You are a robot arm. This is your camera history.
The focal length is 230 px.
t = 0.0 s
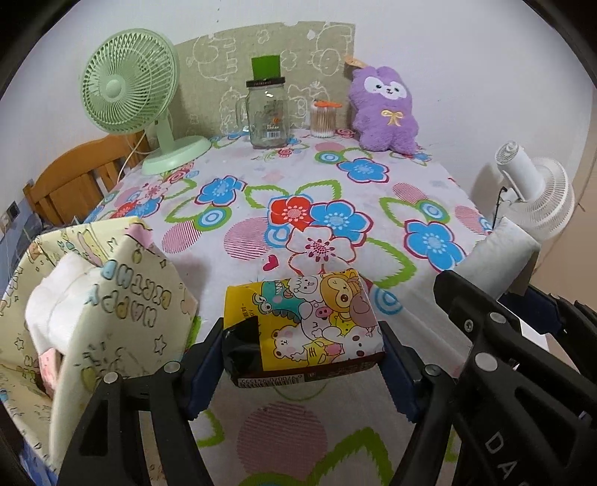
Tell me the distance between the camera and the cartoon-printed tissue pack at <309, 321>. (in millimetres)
105 mm

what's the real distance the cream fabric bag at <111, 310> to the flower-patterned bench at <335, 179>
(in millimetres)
303 mm

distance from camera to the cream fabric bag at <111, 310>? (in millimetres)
81 mm

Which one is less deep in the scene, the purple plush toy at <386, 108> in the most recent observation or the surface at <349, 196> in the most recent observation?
the surface at <349, 196> in the most recent observation

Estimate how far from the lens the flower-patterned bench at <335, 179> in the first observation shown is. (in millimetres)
310 mm

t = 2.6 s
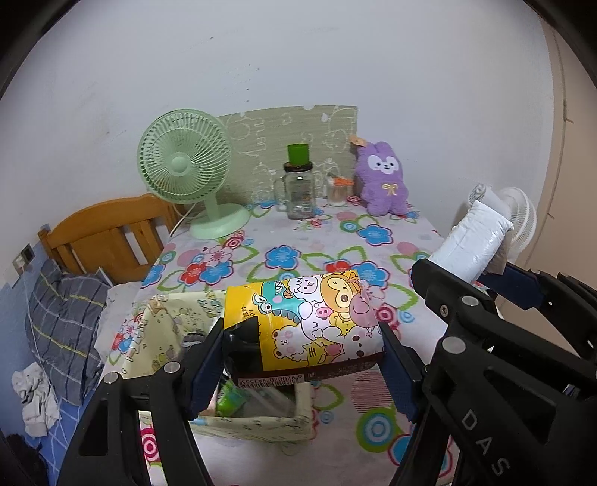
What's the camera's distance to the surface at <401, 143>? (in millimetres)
597 mm

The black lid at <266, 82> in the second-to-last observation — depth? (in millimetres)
305 mm

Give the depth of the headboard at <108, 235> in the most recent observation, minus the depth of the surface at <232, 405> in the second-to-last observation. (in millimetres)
530 mm

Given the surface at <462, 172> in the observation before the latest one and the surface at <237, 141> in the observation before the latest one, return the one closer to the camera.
the surface at <237, 141> in the observation before the latest one

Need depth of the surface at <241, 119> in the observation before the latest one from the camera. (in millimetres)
477 mm

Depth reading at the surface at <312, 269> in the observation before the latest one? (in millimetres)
205 mm

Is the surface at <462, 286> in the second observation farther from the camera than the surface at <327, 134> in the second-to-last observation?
no

